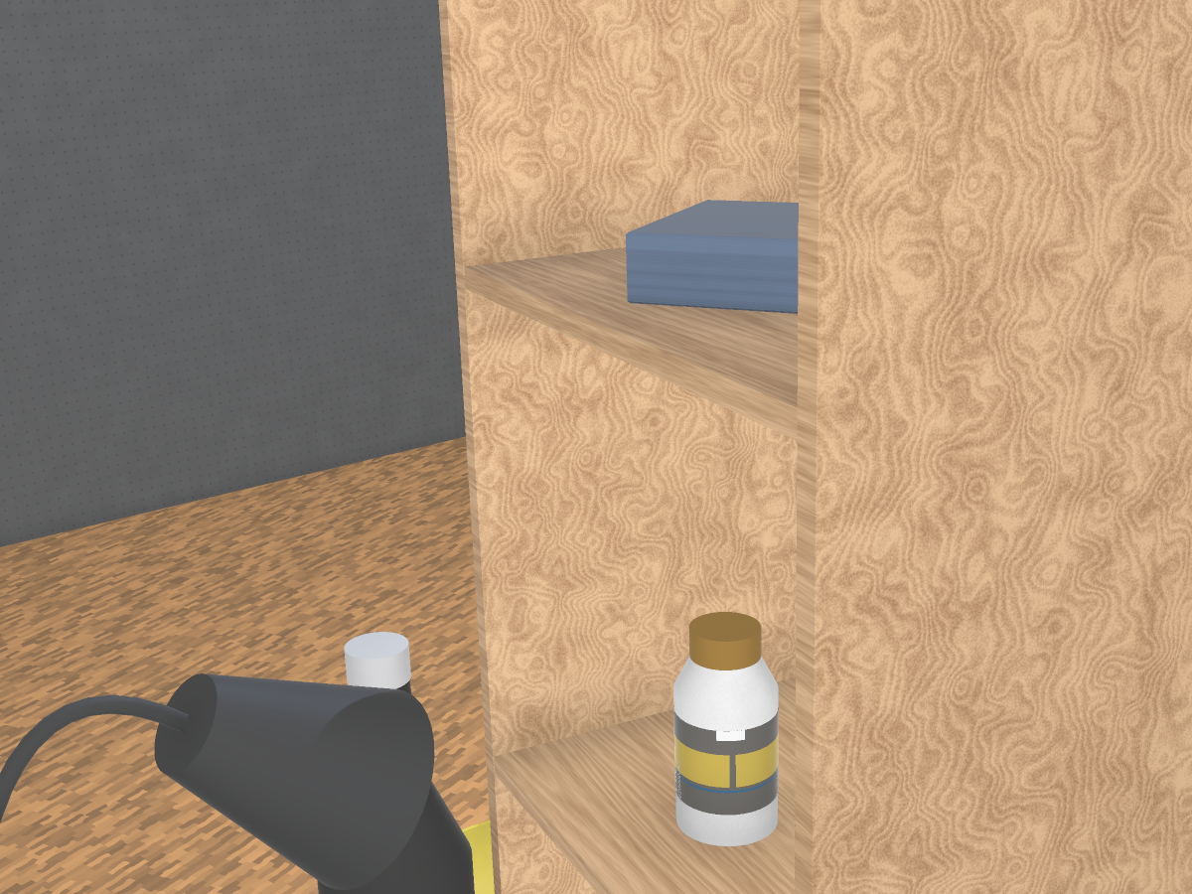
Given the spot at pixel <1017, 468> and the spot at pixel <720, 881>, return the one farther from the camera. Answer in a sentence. Out of the spot at pixel <1017, 468> and the spot at pixel <720, 881>, the one further from the camera is the spot at pixel <720, 881>.
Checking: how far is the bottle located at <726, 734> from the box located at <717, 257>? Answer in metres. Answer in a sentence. The vector from the bottle located at <726, 734> to the box located at <717, 257> has a length of 0.202 metres.
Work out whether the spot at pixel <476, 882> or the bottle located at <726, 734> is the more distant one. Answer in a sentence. In this photo, of the spot at pixel <476, 882> and the bottle located at <726, 734>, the more distant one is the spot at pixel <476, 882>.
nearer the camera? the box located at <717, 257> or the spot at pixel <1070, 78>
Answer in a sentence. In the depth comparison of the box located at <717, 257> and the spot at pixel <1070, 78>, the closer one is the spot at pixel <1070, 78>.
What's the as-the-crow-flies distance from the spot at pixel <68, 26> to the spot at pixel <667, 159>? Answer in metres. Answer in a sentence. The Euclidean distance from the spot at pixel <68, 26> to the spot at pixel <667, 159> measures 3.027 metres.
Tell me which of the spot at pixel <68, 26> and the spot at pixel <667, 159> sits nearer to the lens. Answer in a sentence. Between the spot at pixel <68, 26> and the spot at pixel <667, 159>, the one more in the foreground is the spot at pixel <667, 159>.
